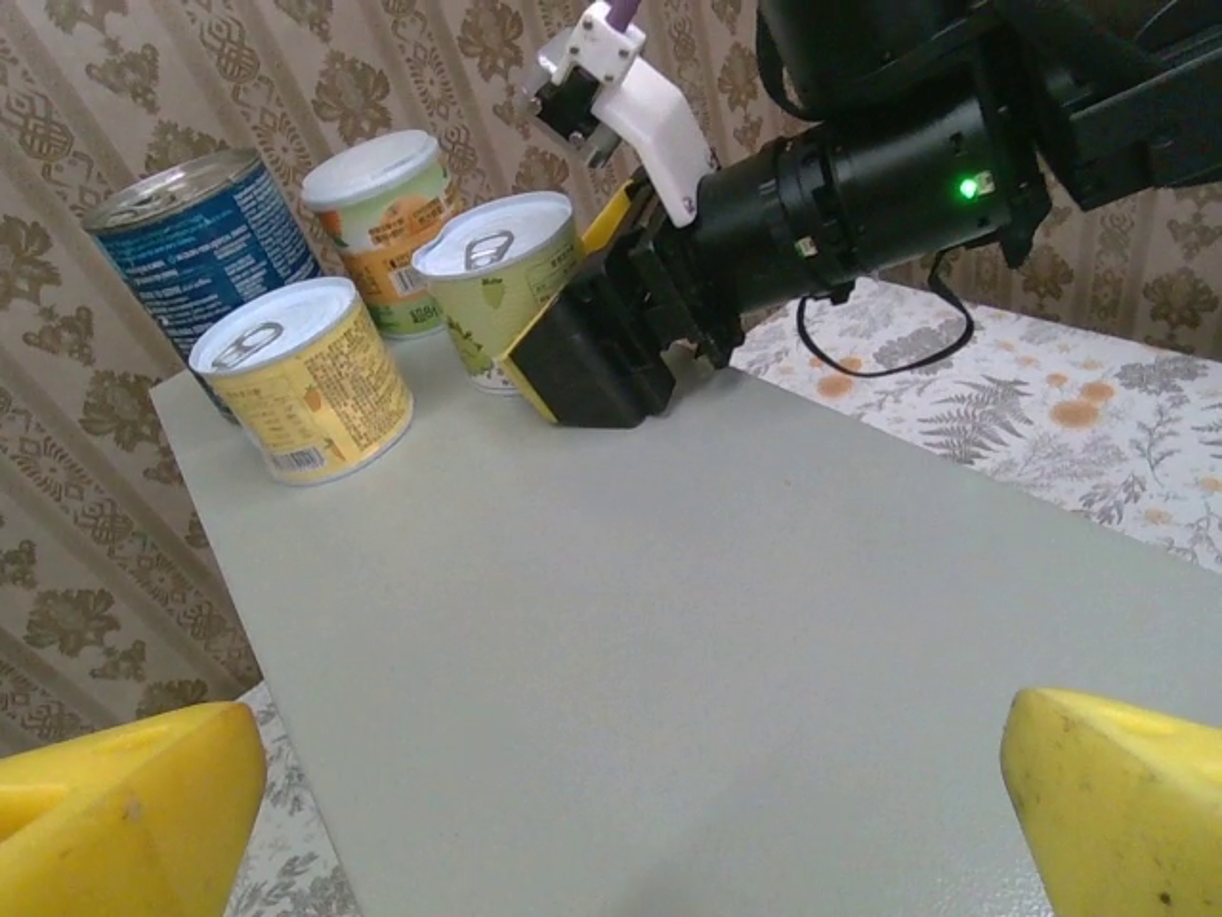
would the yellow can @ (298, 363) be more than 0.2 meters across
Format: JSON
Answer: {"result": false}
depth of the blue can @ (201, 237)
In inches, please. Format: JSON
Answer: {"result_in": 13}
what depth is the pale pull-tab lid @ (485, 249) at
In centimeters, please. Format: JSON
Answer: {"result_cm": 31}
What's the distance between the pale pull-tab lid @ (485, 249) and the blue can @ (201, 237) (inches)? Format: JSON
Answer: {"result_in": 5}
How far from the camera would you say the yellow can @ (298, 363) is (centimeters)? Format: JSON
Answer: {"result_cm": 29}
